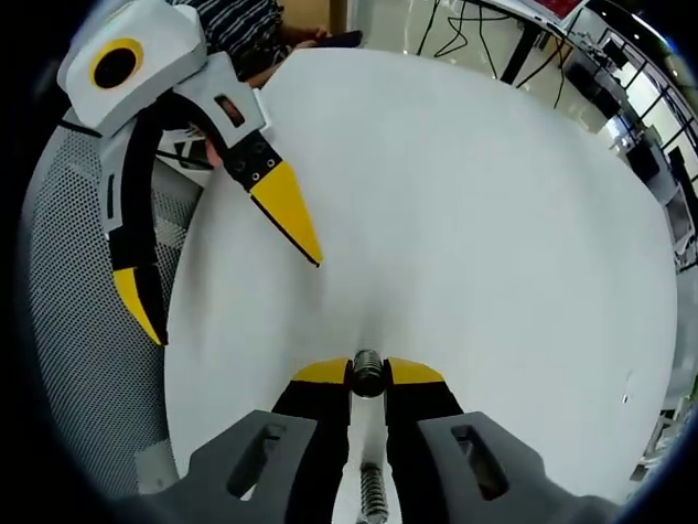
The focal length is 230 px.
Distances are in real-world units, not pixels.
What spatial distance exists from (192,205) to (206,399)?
16.8 centimetres

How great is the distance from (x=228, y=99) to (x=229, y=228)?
107mm

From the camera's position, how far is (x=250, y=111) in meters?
0.087

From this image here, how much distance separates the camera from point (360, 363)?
0.370ft

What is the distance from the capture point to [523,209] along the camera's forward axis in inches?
6.62

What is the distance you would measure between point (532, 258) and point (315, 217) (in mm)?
184

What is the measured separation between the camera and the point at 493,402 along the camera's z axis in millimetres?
128

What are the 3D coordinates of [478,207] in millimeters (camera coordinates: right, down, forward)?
(106, -45, 168)

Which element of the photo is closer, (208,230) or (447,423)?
(447,423)

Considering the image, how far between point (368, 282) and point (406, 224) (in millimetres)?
51

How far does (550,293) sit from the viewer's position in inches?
5.79

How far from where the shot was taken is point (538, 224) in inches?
6.45

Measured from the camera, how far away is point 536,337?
139mm

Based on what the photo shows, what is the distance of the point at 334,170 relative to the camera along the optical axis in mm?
179

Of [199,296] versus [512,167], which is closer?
[199,296]

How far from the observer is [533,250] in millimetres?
158

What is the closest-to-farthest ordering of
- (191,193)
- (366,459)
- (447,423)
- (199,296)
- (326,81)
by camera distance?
(447,423) → (366,459) → (199,296) → (191,193) → (326,81)

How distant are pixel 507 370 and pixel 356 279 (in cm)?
13.7

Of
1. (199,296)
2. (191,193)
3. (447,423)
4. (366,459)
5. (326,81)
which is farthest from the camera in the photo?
(326,81)

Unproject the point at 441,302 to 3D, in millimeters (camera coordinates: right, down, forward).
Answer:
(63, 28, 150)

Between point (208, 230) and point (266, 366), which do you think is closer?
point (266, 366)

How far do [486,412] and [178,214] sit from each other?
0.993ft

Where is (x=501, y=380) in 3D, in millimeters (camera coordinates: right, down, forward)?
(113, 90, 132)
